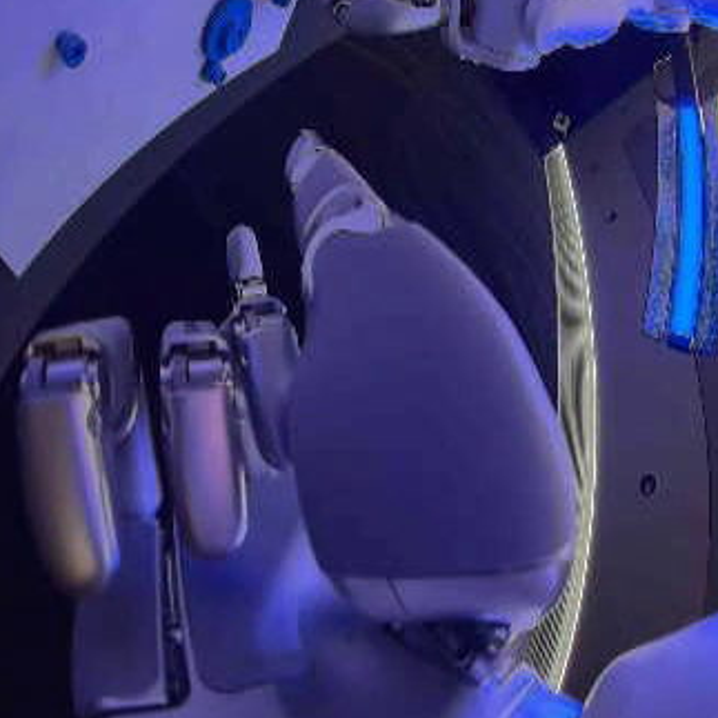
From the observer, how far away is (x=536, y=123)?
6.861 ft

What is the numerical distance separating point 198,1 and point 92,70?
99 mm

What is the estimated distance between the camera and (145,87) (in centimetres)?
15.4

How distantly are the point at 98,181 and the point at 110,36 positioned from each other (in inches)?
4.41

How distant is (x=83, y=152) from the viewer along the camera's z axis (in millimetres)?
135

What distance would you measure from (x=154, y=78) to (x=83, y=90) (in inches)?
2.92

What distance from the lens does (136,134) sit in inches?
7.19

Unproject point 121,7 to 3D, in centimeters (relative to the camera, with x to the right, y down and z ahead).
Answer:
(-13.7, -15.8, 8.4)

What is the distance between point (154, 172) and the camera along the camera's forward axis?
263 millimetres

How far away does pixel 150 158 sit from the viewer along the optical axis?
241 millimetres

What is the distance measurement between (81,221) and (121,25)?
163 mm

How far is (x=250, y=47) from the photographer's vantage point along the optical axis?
0.25 m

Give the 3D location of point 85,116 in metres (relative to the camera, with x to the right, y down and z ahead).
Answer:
(-0.183, -0.123, 0.116)

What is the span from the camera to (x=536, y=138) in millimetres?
2171

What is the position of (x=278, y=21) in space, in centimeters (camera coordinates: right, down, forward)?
(-9.2, -33.0, 25.8)

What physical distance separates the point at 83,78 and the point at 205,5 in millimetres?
116

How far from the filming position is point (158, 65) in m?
0.15

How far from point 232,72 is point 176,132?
0.288ft
